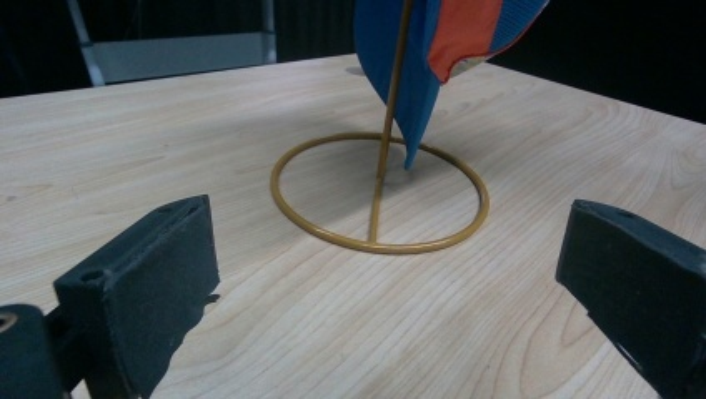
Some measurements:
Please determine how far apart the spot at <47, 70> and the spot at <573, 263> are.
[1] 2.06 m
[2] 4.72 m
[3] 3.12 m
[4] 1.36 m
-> [1] 2.06 m
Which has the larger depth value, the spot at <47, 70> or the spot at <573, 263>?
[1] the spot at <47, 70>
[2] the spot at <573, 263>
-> [1] the spot at <47, 70>
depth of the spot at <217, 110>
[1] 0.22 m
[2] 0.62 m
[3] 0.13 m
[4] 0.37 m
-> [4] 0.37 m
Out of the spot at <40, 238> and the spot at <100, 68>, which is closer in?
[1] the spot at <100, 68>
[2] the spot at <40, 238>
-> [2] the spot at <40, 238>
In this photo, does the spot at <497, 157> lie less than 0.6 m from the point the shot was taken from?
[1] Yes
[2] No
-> [1] Yes
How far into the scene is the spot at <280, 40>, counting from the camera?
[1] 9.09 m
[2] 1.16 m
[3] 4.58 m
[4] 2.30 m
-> [4] 2.30 m
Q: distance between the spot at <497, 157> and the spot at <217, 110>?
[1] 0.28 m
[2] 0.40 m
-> [1] 0.28 m
